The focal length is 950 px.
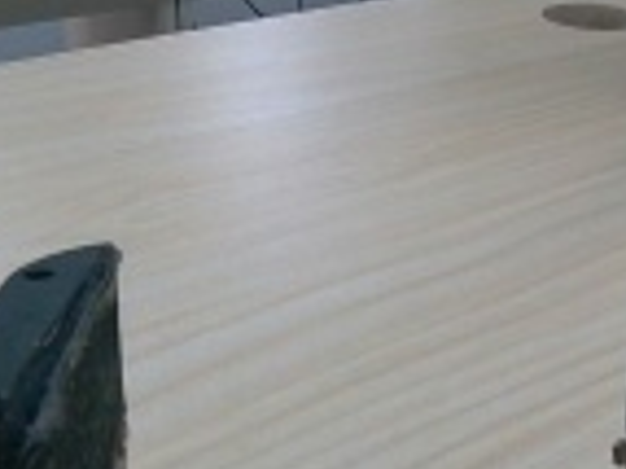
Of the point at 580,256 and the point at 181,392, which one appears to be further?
the point at 580,256

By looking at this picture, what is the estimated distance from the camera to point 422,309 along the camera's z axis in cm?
24.4

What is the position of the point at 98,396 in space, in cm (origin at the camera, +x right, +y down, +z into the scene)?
(-2.1, 1.6, 9.3)

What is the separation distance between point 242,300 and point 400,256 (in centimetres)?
4.8

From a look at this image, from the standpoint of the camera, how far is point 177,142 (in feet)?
1.093

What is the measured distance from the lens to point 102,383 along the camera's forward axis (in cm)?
9.5

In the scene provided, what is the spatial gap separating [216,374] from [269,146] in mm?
130

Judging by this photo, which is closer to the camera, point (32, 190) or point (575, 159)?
point (32, 190)

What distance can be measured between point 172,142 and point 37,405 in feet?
0.864

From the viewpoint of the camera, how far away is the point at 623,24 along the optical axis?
0.469 metres

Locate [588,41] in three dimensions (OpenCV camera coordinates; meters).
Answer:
(0.128, -0.090, 0.444)

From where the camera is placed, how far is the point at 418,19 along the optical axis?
0.471 meters

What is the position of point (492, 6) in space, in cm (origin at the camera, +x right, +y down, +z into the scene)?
(9.3, -11.8, 49.4)

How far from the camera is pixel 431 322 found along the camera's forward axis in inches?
9.39

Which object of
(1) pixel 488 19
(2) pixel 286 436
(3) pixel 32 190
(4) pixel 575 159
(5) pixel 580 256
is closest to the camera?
(2) pixel 286 436

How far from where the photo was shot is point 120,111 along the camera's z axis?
360 millimetres

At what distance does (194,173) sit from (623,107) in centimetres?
17.1

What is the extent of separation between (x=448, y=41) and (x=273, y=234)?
0.202 m

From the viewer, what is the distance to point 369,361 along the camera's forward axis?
22.4 cm

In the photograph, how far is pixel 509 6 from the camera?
49.4 cm

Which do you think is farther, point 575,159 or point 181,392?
point 575,159

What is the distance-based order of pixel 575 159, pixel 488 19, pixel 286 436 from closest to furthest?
pixel 286 436, pixel 575 159, pixel 488 19

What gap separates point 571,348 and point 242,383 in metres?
0.080
